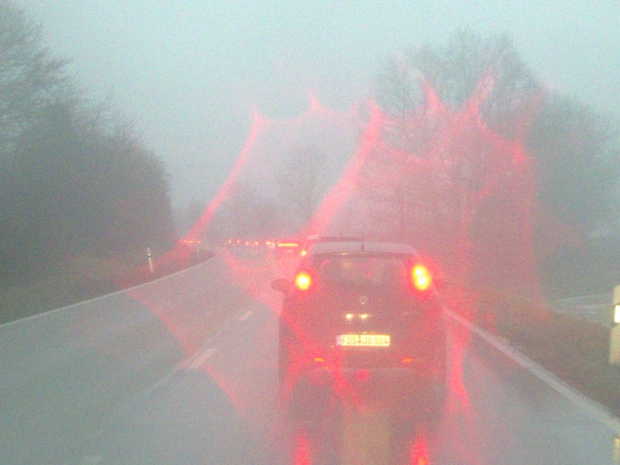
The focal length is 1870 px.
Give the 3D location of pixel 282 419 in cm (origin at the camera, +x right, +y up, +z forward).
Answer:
(-26, -174, 1745)

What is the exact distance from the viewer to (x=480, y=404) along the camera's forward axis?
57.3 ft

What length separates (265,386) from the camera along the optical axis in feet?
55.8

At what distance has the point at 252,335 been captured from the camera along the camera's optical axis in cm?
1761

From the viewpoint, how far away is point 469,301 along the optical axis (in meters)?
17.4

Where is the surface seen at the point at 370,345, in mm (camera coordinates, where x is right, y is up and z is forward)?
(566, -1048, 17486)

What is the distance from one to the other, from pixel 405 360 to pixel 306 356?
0.93 meters

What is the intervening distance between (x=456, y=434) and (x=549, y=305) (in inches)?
149

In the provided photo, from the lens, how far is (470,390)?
17.4m

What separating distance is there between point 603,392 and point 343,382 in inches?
172

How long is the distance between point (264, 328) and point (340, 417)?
3.62 ft

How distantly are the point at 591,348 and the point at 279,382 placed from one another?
4.78 metres

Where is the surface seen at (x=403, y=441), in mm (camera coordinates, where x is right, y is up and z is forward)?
(877, -1941, 17431)

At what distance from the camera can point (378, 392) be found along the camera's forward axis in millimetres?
17424

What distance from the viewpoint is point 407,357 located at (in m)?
17.5

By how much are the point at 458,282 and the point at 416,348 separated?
2.40 feet

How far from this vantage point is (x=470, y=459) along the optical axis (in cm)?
1737

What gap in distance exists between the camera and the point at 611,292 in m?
20.7
